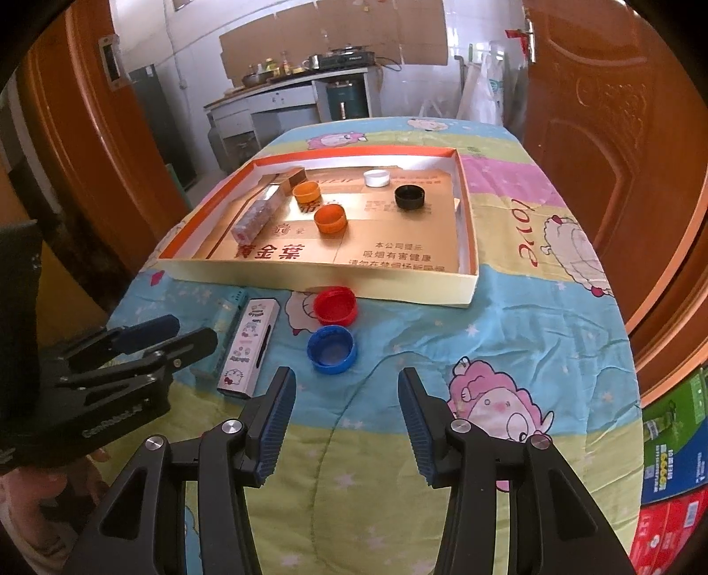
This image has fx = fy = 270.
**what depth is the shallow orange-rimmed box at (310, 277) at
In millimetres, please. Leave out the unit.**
197

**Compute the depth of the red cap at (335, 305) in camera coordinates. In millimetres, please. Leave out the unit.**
195

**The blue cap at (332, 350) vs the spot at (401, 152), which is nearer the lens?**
blue cap at (332, 350)

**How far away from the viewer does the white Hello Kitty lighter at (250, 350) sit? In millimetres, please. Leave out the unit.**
177

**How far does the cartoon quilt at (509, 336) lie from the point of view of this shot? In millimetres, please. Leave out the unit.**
162

